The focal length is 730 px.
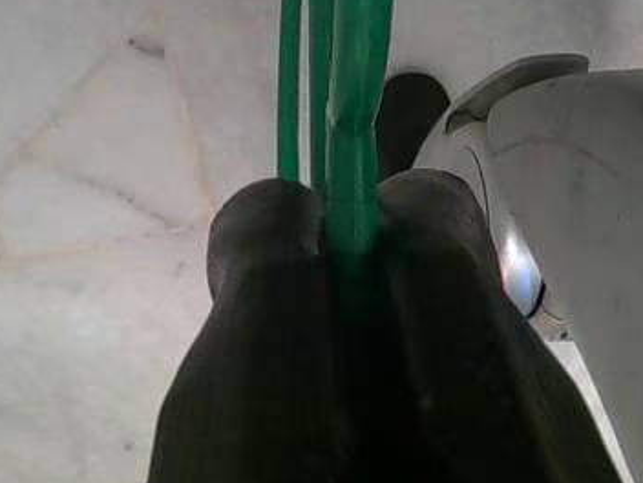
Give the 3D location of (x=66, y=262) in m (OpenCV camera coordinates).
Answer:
(-0.222, 0.018, 0.635)

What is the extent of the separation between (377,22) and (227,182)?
0.55m

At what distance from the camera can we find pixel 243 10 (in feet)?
1.90

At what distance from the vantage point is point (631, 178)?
0.16 metres

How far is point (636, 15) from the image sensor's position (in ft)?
1.90

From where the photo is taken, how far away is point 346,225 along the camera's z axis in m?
0.08

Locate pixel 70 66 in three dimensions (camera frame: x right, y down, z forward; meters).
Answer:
(-0.208, -0.145, 0.592)

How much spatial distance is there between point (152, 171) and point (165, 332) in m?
0.14

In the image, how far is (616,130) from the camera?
178 mm

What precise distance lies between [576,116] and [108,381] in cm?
54.4

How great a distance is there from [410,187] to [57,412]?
653mm

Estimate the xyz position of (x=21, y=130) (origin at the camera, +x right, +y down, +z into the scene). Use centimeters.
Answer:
(-25.5, -9.4, 60.6)

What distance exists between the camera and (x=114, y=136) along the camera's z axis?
60.7 centimetres

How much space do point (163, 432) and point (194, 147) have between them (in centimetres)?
55.5

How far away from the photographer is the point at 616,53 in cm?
58.6

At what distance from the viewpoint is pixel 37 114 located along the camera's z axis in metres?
0.60

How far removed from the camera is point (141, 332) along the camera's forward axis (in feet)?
2.13

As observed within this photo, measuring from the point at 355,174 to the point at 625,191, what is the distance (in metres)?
0.11
